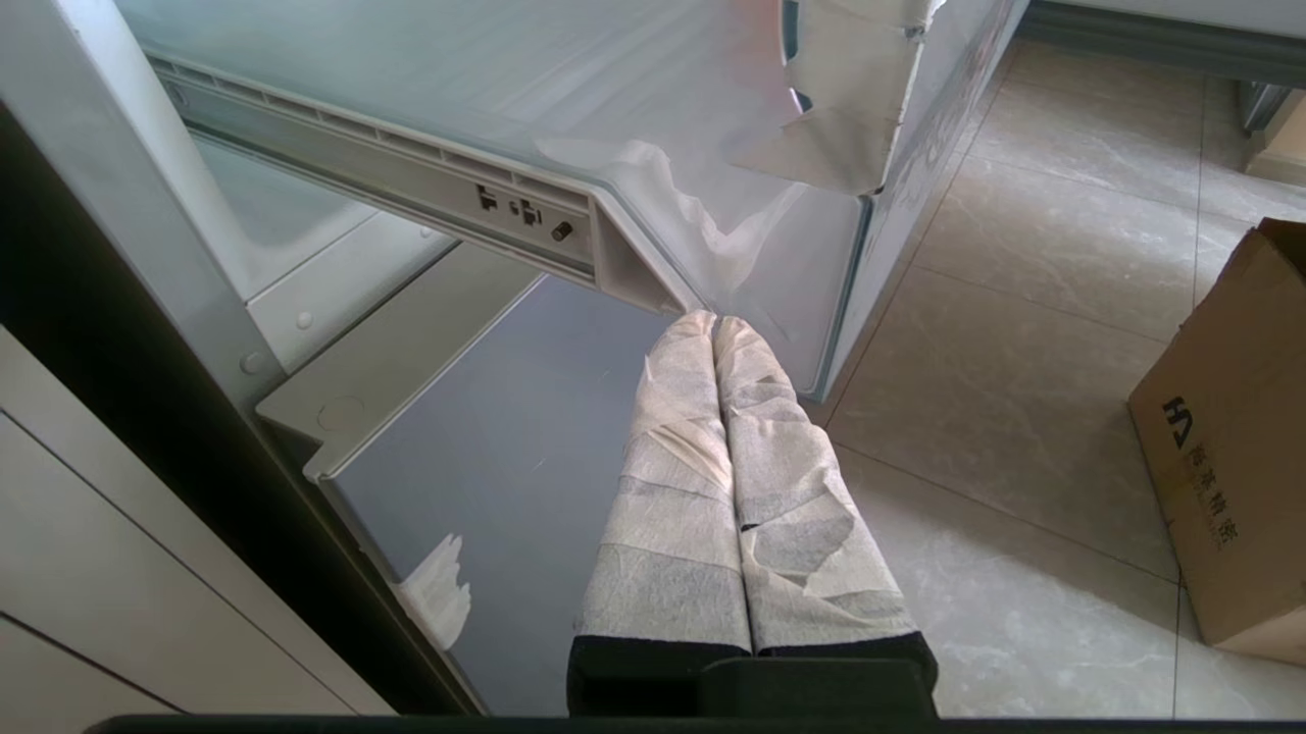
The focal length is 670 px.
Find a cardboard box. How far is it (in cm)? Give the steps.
Location: (1223, 450)
Edges: (1216, 279), (1216, 647)
Apparent size = 647 - 279 = 368 px
Actual size ~ 57.7 cm
Distance from the camera = focal length * actual size / apparent size = 670 * 57.7 / 368 = 105.1 cm
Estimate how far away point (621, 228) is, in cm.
15.9
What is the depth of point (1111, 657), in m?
1.01
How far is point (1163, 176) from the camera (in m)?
1.74
